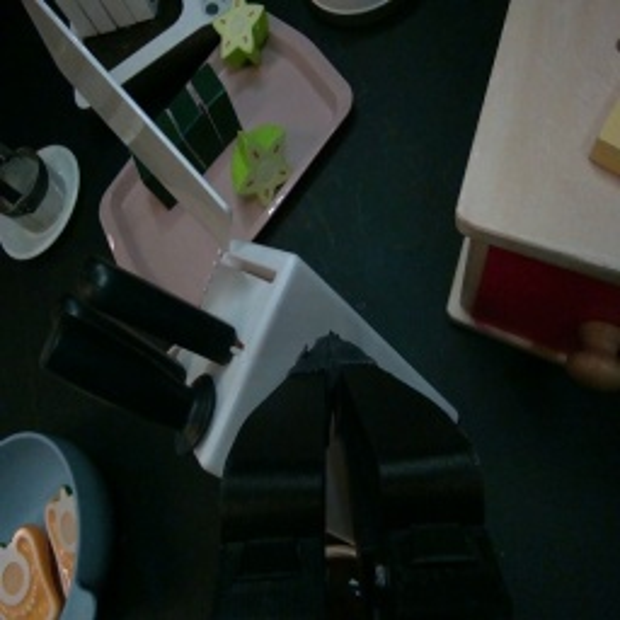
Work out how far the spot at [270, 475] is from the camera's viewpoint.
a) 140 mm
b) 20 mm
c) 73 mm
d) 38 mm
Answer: c)
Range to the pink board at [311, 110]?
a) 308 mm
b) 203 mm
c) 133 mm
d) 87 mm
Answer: a)
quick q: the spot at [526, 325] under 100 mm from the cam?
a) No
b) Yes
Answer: a)
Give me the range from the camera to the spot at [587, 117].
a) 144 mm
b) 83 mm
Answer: a)
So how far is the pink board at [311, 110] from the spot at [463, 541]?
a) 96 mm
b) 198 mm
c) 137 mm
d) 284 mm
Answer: d)
